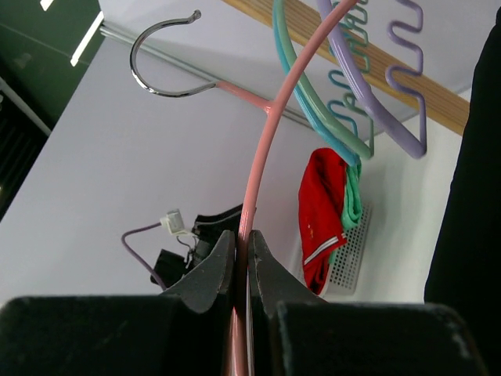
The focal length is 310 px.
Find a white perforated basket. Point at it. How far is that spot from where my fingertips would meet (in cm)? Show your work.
Where the fingertips would meet: at (242, 232), depth ≈ 14.9 cm
White perforated basket: at (344, 262), depth ≈ 79.0 cm
Forward = object depth - fingertip depth = 79.0 - 14.9 = 64.1 cm
Right of the fingertips ≈ 24.7 cm
Down from the fingertips ≈ 16.6 cm
Straight-line distance = sqrt(forward^2 + right^2 + down^2) = sqrt(64.1^2 + 24.7^2 + 16.6^2) = 70.7 cm
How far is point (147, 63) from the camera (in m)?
0.972
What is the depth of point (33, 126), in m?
2.715
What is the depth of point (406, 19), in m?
0.618
